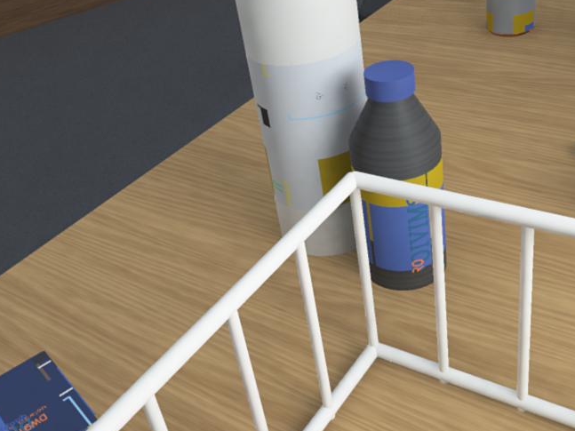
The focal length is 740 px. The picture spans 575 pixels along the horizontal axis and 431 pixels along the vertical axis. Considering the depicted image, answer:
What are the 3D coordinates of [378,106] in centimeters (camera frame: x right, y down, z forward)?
(5.4, -6.5, 44.0)

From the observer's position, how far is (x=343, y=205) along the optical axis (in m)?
0.52

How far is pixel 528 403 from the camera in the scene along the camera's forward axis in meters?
0.40

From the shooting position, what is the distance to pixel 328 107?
0.48 meters

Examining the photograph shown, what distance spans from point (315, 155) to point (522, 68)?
1.139 feet

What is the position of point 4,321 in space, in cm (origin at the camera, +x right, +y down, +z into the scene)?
(-20.3, 7.6, 53.8)

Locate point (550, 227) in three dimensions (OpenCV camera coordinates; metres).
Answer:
(0.115, 0.005, 0.324)

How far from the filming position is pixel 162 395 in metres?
0.45

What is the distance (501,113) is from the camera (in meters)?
0.68

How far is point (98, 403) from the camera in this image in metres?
0.46

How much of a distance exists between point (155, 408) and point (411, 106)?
0.24 m

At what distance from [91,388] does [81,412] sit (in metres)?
0.13

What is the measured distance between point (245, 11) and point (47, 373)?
239mm

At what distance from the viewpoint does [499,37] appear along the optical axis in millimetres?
814

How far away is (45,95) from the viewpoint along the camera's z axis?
256.6 cm

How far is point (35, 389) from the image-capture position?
1.174 feet

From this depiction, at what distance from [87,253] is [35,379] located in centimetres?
23.7
